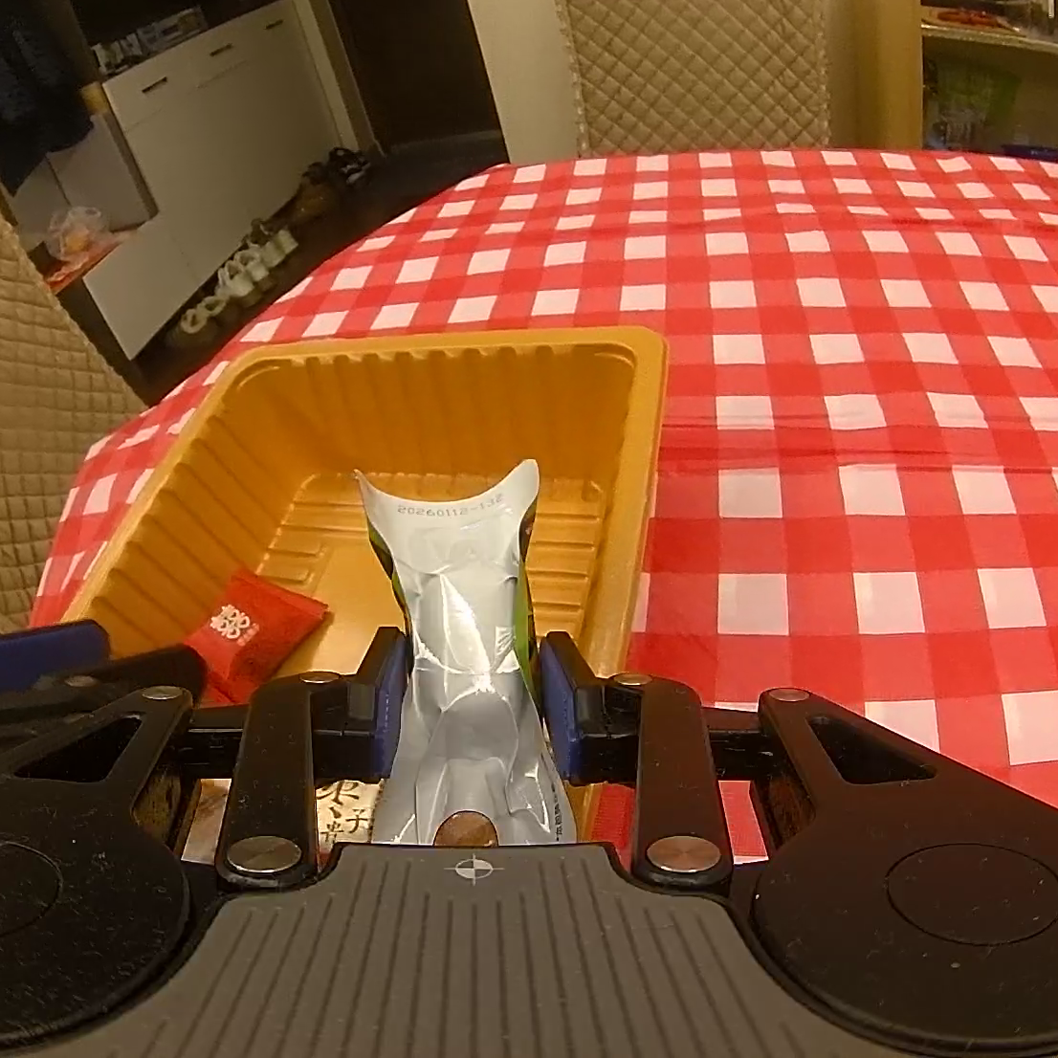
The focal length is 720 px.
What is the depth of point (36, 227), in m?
1.879
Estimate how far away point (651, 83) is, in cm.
100.4
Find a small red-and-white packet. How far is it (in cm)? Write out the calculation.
Position in the image: (259, 624)
Endpoints: (215, 612), (283, 661)
Apparent size = √((283 - 215)² + (661 - 612)²) = 84 px
Real size ≈ 3.5 cm
Distance = focal length × real size / apparent size = 720 × 3.5 / 84 = 30.0 cm
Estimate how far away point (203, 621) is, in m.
0.300
